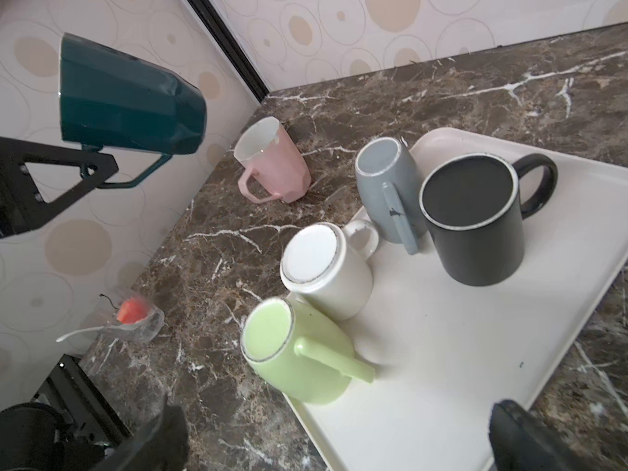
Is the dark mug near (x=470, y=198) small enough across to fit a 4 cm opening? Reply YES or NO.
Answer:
NO
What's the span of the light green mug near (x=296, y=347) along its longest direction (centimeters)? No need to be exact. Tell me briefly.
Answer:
Around 12 cm long.
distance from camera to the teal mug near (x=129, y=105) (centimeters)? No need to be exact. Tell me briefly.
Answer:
Looks like 26 cm.
